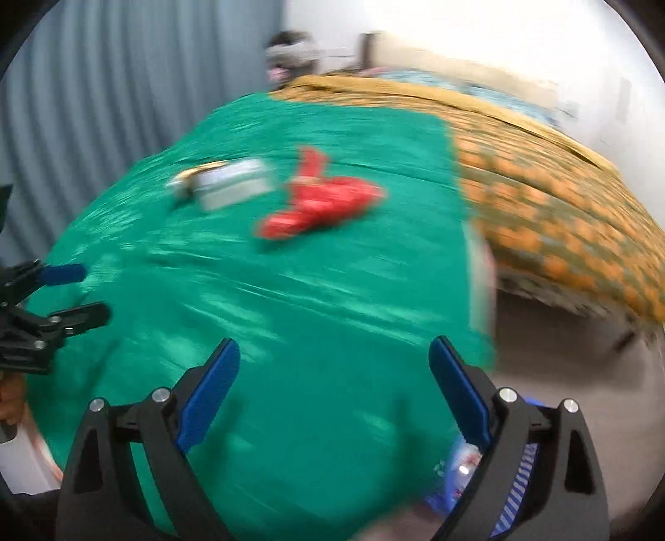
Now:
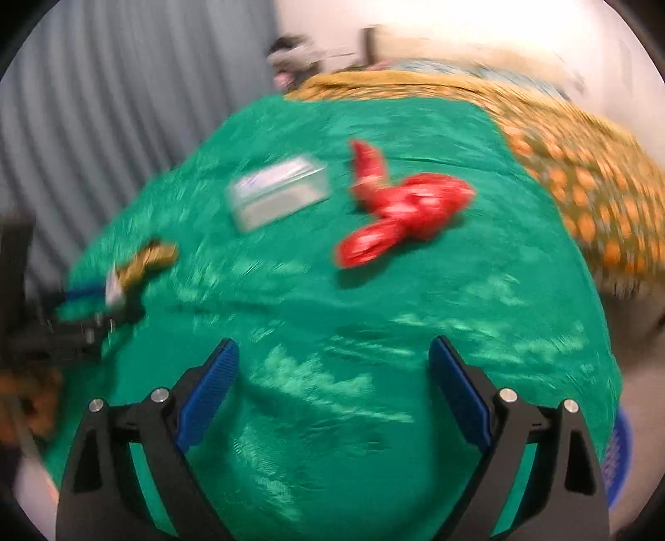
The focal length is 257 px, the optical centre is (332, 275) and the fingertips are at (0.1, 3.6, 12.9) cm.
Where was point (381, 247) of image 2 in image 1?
[291, 228]
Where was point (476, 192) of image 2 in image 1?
[389, 194]
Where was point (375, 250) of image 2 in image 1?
[285, 230]
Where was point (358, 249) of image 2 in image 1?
[271, 228]
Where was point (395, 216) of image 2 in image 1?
[307, 207]
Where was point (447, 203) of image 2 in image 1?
[355, 200]
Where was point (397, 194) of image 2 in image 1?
[314, 191]
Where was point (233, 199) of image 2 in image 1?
[198, 186]
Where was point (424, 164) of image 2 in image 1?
[357, 169]
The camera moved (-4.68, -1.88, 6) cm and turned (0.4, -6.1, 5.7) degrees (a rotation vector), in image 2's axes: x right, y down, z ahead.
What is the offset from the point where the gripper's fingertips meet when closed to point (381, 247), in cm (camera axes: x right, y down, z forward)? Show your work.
Same point in image 1: (291, 228)
Lens distortion: small
Without the rotation = (291, 228) rotated by (-0.4, 6.1, -5.7) degrees = (314, 233)
Parallax in x = 314 − 381 = -67 px
Pixels from centre = 314 − 332 = -18 px
Depth = (focal length × move right − pixels from centre × move ahead) / parallax = (257 × (-4.68) − (-18) × 6) / (-67) = (-1202.76 − (-108)) / (-67) = -1094.76 / (-67) = 16.3 cm
Right of the camera = (x − centre x) × depth / focal length = (381 − 332) × 16.3 / 257 = 3.1 cm
Down from the camera = (y − centre y) × depth / focal length = (247 − 275) × 16.3 / 257 = -1.8 cm
From the fingertips = (right, down, depth) − fingertips = (3.1, -1.8, 16.3) − (0.1, 3.6, 12.9) = (3.0, -5.4, 3.4) cm
Between the fingers? no
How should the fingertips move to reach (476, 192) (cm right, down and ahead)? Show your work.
Same point in image 1: (389, 194)
Lens distortion: too large to triangulate
Depth by eye ≈ 21.4 cm
Right of the camera ≈ 14.2 cm
Down from the camera ≈ -8.2 cm
From the fingertips = (right, down, depth) − fingertips = (14.2, -8.2, 21.4) − (0.1, 3.6, 12.9) = (14.1, -11.8, 8.5) cm
Between the fingers? no
